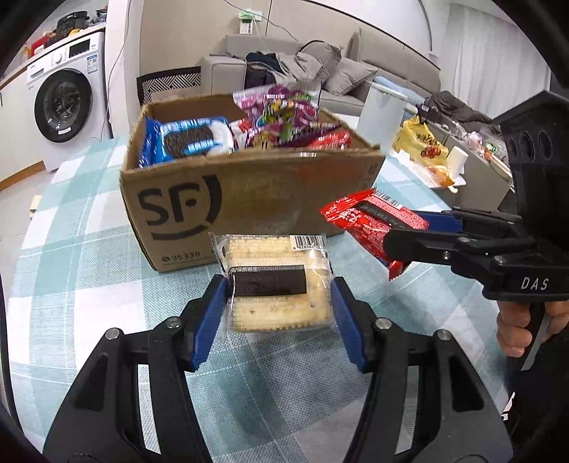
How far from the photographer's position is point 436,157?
0.741 m

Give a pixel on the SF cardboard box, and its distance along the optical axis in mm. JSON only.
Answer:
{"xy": [249, 199], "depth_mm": 156}

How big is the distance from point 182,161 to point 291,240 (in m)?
0.086

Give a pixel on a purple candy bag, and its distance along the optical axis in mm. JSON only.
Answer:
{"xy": [280, 110], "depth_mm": 196}

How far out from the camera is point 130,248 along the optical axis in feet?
0.641

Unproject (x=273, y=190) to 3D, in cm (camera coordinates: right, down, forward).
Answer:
(-0.4, -2.4, 15.8)

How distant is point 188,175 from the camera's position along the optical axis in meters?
0.123

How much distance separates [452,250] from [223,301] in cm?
14.7

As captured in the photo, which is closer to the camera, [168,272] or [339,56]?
[168,272]

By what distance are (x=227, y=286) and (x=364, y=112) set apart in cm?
82.7

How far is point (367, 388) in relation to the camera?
13.7 cm

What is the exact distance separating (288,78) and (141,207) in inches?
56.11

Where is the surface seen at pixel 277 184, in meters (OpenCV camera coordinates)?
(-0.001, -0.028, 0.156)

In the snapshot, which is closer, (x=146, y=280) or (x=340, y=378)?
(x=340, y=378)

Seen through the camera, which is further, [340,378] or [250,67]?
[250,67]

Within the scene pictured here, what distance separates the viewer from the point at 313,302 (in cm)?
12.5

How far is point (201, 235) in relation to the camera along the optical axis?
164 millimetres

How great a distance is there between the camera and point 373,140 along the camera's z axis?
72.6cm

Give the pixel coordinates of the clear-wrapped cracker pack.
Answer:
[277, 284]

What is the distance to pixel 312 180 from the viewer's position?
0.165m
